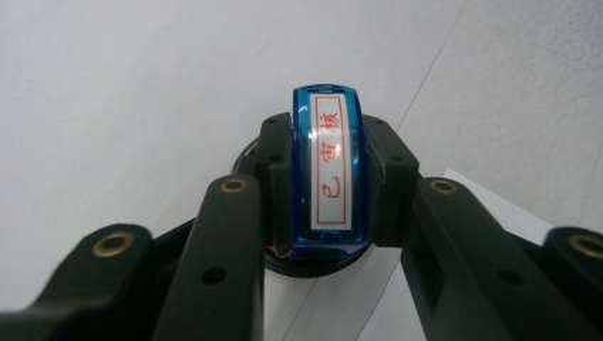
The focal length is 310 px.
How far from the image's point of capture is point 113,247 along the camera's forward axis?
0.063 meters

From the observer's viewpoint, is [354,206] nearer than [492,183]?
Yes

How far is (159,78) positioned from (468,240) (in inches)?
6.57

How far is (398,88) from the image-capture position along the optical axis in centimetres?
16.4

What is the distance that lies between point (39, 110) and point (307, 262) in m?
0.162

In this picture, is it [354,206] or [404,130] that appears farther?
[404,130]

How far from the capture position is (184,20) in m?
0.181

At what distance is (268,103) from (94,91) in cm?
9.5

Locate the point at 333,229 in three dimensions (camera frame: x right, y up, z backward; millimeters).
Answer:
(10, -18, -97)

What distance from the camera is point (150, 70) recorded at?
17.0 cm

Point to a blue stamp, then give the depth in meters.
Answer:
(330,166), 0.097 meters

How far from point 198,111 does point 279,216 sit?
9.6 centimetres

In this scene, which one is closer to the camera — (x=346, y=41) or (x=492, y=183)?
(x=492, y=183)

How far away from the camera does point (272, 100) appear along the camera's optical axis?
0.163m

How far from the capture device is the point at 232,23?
0.590ft

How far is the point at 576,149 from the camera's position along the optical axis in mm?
153

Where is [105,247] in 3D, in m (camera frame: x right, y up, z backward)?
(-0.040, -0.016, -0.062)

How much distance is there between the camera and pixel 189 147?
0.507 ft
